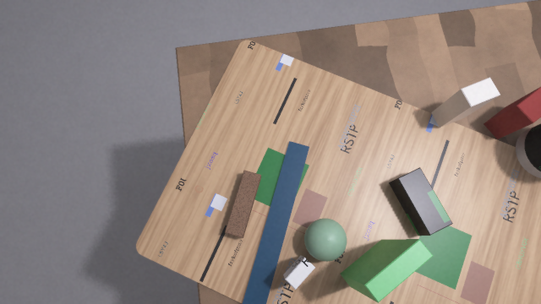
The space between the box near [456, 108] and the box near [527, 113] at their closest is 2.3 cm.
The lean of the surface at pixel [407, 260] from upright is 90°.
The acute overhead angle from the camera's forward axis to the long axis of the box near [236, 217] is 16°.
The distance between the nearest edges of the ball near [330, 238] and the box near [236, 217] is 6.1 cm.
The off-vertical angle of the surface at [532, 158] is 0°.
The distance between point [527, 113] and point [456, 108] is 6.5 cm.
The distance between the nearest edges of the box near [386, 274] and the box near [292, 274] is 3.3 cm.
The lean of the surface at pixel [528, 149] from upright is 0°.
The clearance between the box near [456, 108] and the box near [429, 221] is 6.5 cm.
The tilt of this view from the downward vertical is 14°.
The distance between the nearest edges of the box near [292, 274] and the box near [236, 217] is 5.7 cm.
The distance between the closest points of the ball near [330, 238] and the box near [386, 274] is 1.7 cm.
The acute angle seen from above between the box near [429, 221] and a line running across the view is 65°.
